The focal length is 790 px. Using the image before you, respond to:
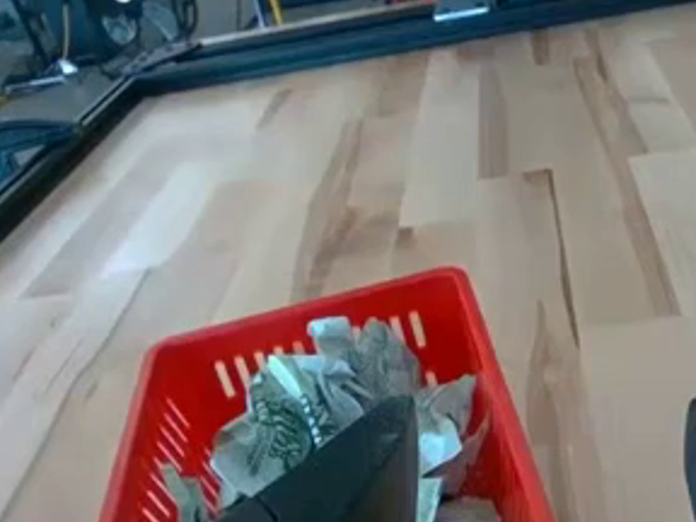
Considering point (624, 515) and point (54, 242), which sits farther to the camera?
point (54, 242)

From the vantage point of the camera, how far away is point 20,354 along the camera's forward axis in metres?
0.34

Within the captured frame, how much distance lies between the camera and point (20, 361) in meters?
0.33

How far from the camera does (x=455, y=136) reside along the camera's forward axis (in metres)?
0.39

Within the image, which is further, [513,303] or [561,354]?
[513,303]

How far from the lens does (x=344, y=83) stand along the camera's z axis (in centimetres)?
48.5

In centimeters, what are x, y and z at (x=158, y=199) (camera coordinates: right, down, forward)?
(-9.3, -3.1, 41.9)

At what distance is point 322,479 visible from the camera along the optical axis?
8.0 cm

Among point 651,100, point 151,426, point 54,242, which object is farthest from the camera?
point 54,242

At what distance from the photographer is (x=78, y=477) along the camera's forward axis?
0.27 metres

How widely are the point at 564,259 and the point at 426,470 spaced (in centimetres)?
12.4

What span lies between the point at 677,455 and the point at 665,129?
189 mm

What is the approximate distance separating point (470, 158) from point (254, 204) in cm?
10.5

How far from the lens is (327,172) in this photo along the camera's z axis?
0.39m

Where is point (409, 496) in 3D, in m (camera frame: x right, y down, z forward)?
(0.008, 0.028, 0.093)

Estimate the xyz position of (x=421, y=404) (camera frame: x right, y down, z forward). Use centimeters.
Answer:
(2.0, 3.8, 20.7)

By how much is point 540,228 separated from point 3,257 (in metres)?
0.26

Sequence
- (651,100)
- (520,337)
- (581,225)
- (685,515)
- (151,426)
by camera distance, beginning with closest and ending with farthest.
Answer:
(685,515), (151,426), (520,337), (581,225), (651,100)

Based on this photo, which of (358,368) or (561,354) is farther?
(561,354)

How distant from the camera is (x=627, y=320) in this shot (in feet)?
0.83

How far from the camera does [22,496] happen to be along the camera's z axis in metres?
0.27

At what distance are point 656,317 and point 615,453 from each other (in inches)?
2.27

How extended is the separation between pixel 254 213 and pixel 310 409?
0.18 meters
